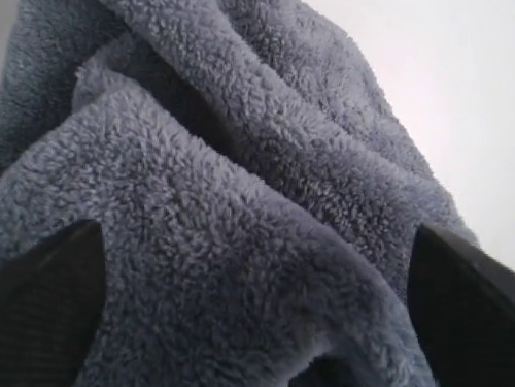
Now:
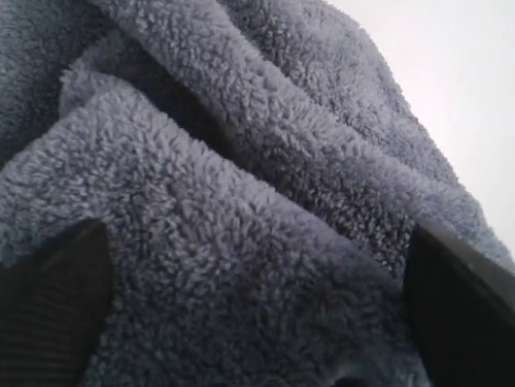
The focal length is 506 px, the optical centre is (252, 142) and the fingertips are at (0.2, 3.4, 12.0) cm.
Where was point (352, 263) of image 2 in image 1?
[331, 250]
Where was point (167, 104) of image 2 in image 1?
[171, 102]
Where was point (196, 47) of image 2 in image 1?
[201, 50]
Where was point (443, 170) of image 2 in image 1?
[419, 165]
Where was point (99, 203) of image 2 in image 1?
[106, 191]
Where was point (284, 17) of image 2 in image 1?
[280, 26]
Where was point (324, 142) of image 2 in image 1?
[314, 136]
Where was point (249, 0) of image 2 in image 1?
[248, 10]
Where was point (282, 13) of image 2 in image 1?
[278, 23]
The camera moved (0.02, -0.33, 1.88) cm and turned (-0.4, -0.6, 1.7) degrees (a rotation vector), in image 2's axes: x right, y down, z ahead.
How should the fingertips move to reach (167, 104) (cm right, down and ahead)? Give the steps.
In image 1: (171, 102)
Lens distortion: small
Without the rotation = (171, 102) rotated by (0.4, 0.6, -1.7) degrees = (175, 101)
Parallax in x = 175 - 167 = 8 px, too small to triangulate
Depth ~ 15.1 cm
Right of the camera = (x - centre x) * depth / focal length = (167 - 252) * 15.1 / 506 = -2.5 cm
Down from the camera = (y - centre y) * depth / focal length = (104 - 142) * 15.1 / 506 = -1.1 cm
Offset = (right, down, depth) - fingertips = (-2.5, -1.1, 15.1) - (0.2, 3.4, 12.0) = (-2.7, -4.5, 3.1) cm
Would closing now pinch that exact spot? no
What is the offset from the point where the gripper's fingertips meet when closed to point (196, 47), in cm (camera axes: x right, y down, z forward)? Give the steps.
In image 1: (201, 50)
Lens distortion: small
Without the rotation = (201, 50) rotated by (0.4, 0.6, -1.7) degrees = (204, 48)
Parallax in x = 204 - 196 = 8 px, too small to triangulate
Depth ~ 13.9 cm
Right of the camera = (x - centre x) * depth / focal length = (196 - 252) * 13.9 / 506 = -1.5 cm
Down from the camera = (y - centre y) * depth / focal length = (47 - 142) * 13.9 / 506 = -2.6 cm
Offset = (right, down, depth) - fingertips = (-1.5, -2.6, 13.9) - (0.2, 3.4, 12.0) = (-1.7, -6.0, 1.9) cm
Would closing now pinch that exact spot? no
